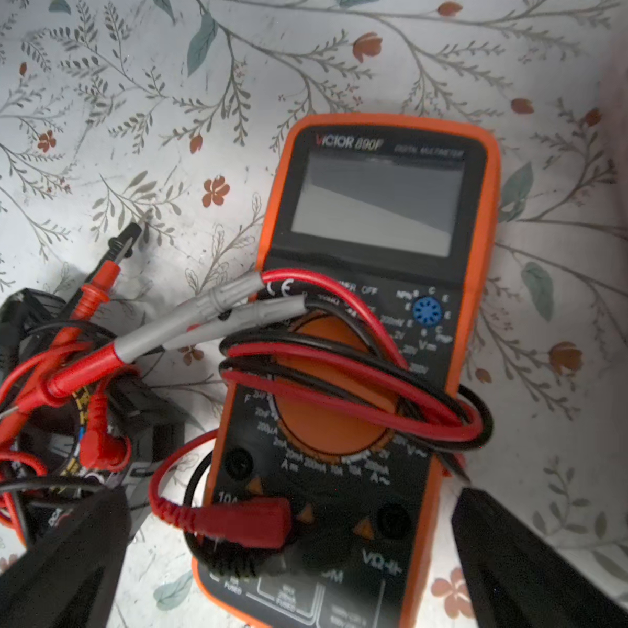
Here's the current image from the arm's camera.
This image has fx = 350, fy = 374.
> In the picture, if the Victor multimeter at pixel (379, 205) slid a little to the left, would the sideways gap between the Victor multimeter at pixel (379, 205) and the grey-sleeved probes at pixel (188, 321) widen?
no
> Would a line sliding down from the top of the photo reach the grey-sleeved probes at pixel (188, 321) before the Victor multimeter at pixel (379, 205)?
no
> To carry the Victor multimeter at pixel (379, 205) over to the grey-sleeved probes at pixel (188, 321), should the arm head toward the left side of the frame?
yes
